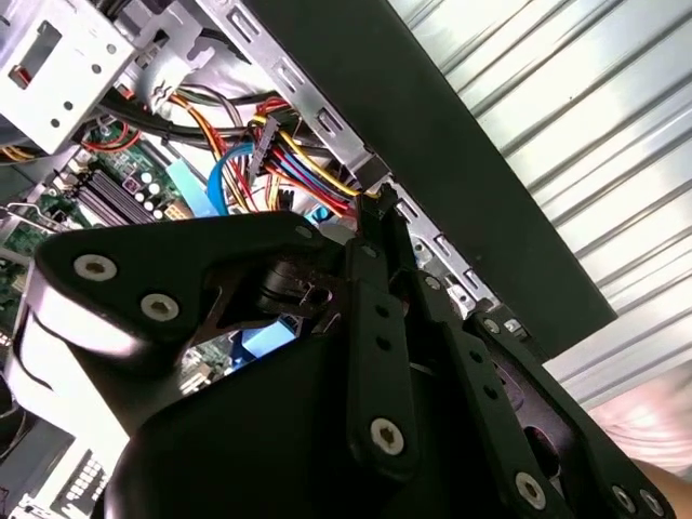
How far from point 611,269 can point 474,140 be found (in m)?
0.29

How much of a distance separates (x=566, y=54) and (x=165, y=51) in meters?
0.27

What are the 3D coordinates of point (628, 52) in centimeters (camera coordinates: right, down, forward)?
(20.0, -14.4, 29.8)

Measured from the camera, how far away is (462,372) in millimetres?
87

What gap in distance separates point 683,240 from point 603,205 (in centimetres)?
8.2

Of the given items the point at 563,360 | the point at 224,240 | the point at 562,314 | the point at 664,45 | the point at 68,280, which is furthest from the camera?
the point at 563,360

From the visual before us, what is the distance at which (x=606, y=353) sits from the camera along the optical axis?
41.8 cm

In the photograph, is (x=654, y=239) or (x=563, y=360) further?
(x=563, y=360)

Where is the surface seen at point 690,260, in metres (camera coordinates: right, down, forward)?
(0.303, 0.002, 0.370)

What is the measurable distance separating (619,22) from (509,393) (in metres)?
0.30

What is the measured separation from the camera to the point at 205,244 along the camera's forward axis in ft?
0.29

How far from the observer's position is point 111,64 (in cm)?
15.9

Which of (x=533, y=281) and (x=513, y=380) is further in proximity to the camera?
(x=533, y=281)

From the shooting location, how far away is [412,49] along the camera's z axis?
0.14m

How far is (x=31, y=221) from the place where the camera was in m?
0.33

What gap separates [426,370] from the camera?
9.5 cm

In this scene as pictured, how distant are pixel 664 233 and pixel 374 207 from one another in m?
0.33

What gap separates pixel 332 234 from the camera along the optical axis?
132 mm

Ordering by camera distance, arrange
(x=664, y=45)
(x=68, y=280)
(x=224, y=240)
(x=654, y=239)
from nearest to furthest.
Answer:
(x=68, y=280)
(x=224, y=240)
(x=664, y=45)
(x=654, y=239)

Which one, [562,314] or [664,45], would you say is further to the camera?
[664,45]

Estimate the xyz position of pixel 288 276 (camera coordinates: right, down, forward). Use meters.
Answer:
(-0.014, 0.005, 0.109)

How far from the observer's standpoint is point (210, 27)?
0.943ft
